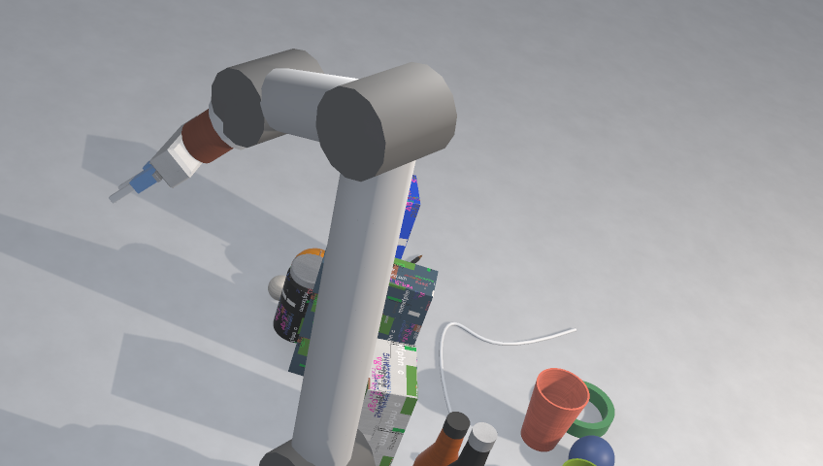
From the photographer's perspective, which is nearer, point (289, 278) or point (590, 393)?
point (289, 278)

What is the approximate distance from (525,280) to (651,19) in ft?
3.65

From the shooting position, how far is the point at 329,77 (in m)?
1.42

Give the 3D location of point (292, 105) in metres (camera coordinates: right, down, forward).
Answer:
(-0.133, -0.142, 1.448)

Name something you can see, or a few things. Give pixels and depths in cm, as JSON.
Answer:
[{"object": "cup", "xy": [553, 408], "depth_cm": 183.3}]

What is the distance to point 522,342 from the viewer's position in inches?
81.39

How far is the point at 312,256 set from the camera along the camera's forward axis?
6.220 ft

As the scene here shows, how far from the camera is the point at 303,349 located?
1.85m

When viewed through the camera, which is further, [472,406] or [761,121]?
[761,121]

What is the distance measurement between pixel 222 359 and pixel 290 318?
115mm

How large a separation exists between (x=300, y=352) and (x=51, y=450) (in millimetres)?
375

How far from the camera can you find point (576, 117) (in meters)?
2.64

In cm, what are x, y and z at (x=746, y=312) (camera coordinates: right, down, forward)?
(59.4, 14.0, 229.9)

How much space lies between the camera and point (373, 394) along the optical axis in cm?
167.7

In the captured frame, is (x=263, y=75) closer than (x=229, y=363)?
Yes

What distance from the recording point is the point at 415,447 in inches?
72.62

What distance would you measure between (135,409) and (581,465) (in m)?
0.62

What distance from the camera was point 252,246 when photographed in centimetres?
207.4
